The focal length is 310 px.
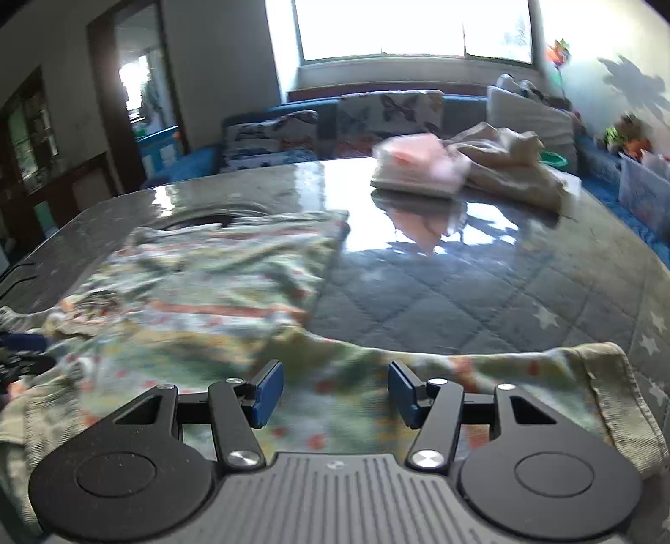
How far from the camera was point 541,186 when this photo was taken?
34.6 centimetres

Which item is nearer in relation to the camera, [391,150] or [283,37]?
[391,150]

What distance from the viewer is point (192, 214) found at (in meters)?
0.457

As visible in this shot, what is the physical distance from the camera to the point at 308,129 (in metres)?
1.738

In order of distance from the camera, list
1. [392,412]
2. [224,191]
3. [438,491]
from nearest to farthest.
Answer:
[438,491] < [392,412] < [224,191]

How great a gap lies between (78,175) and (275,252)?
2.981 metres

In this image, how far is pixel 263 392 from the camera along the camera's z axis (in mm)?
95

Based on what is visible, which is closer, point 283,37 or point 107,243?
point 107,243

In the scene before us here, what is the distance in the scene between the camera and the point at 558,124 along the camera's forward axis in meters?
1.381

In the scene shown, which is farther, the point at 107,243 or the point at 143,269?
the point at 107,243

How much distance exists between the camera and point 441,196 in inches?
14.79

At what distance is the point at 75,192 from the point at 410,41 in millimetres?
3426

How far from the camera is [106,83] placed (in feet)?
5.926

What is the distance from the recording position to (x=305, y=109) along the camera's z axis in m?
1.760

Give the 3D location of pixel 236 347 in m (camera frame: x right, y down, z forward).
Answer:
(-0.067, 0.050, 0.201)

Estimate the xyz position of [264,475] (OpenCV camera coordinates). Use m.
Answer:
(-0.013, 0.037, 0.049)

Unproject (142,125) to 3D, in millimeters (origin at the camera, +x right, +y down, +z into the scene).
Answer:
(-2414, -1886, 3122)

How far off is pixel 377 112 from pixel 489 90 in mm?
726

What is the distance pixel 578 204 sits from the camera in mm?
349

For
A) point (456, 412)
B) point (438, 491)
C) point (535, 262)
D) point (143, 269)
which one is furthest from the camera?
point (143, 269)

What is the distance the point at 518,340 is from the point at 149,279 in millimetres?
357

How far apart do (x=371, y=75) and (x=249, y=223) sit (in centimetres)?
233.7

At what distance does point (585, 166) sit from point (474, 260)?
71.65 inches
